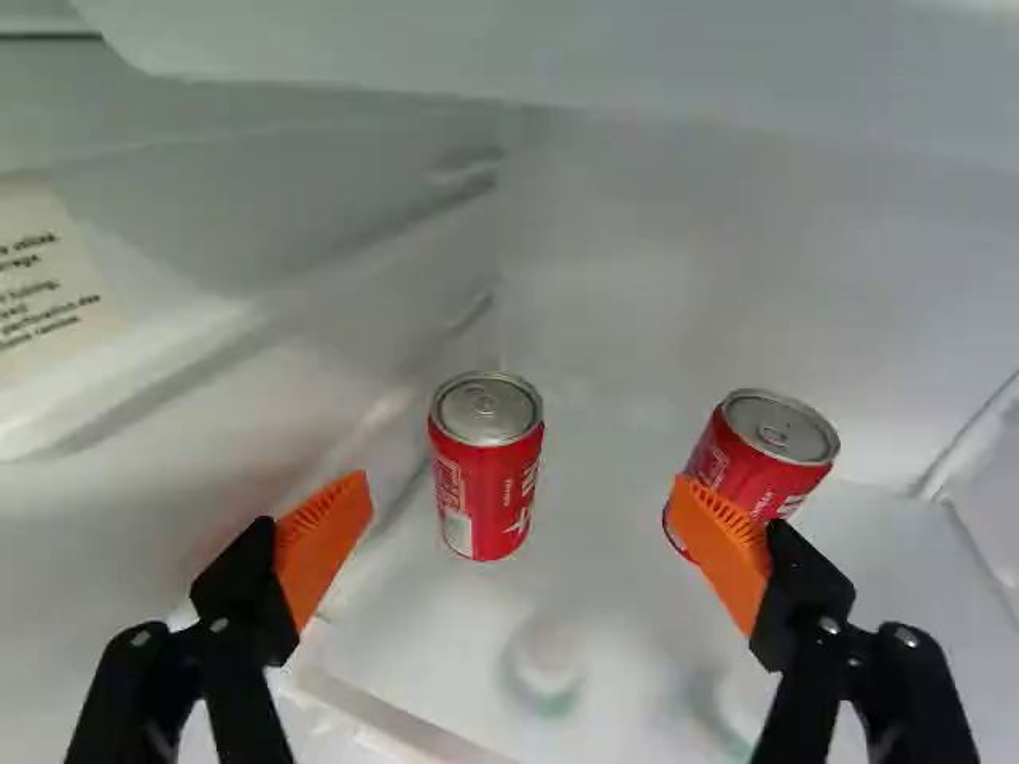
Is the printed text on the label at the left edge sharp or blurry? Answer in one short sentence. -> The printed text on the label is blurry.
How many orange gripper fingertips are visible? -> Two fingertips
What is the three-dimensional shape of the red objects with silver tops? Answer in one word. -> Cylinder
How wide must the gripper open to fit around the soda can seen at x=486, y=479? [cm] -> approximately 5.1cm
